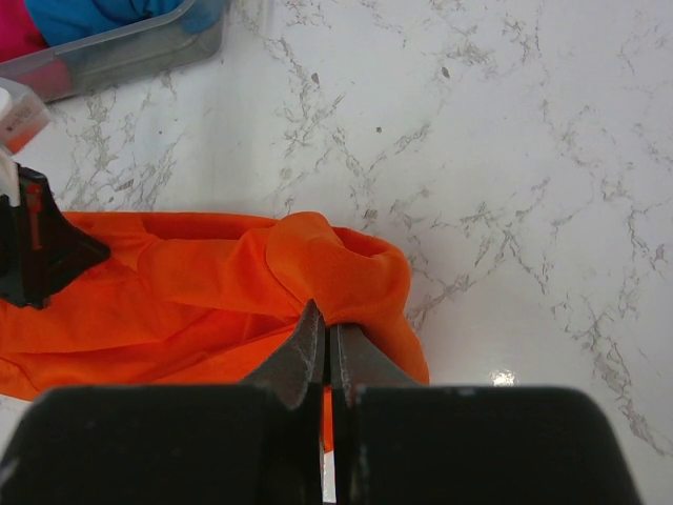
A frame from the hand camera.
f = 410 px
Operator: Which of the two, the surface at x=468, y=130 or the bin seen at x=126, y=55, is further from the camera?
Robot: bin seen at x=126, y=55
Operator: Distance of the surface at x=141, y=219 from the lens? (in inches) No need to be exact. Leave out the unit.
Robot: 16
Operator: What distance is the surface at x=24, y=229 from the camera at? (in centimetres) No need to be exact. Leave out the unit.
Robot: 27
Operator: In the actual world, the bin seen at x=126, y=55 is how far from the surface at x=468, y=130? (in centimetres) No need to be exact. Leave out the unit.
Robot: 37
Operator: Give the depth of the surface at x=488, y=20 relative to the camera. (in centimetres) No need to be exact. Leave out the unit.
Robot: 38
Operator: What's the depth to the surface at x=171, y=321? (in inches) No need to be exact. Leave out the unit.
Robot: 15
